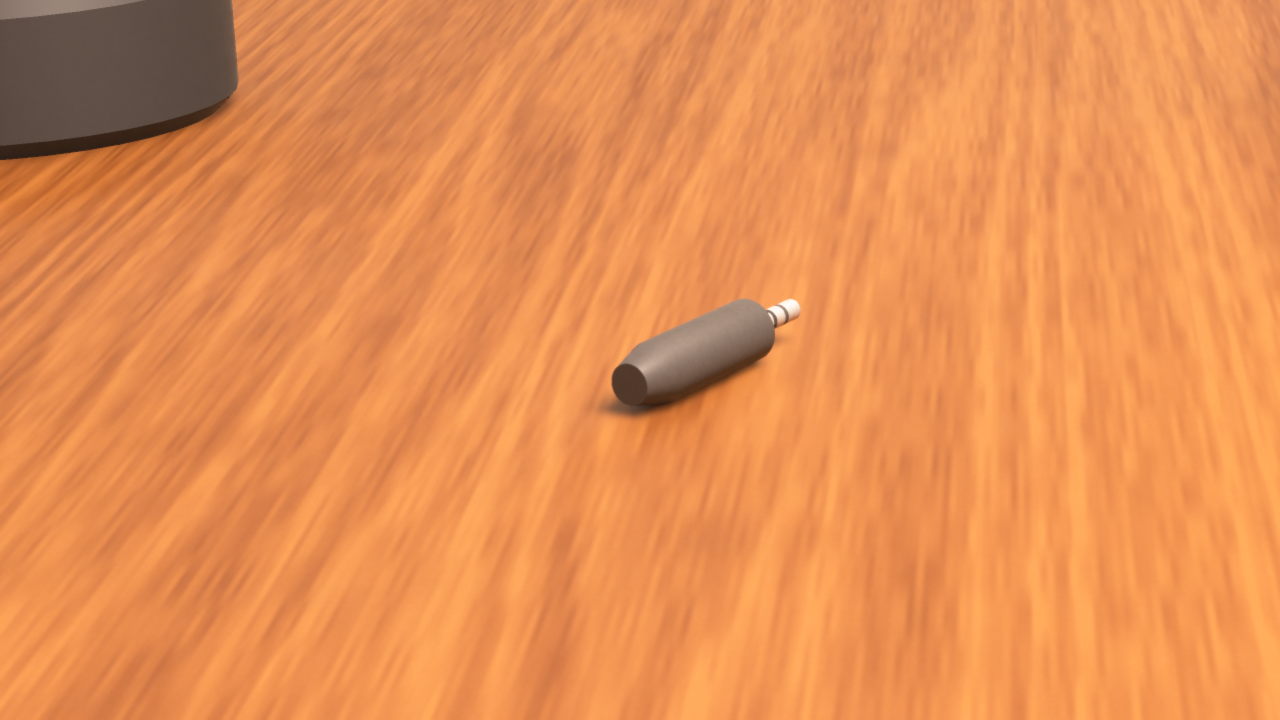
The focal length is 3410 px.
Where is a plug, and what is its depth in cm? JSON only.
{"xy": [699, 352], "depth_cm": 53.4}
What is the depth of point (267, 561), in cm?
47.2
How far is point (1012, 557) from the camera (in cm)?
45.9
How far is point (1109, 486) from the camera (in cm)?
48.5
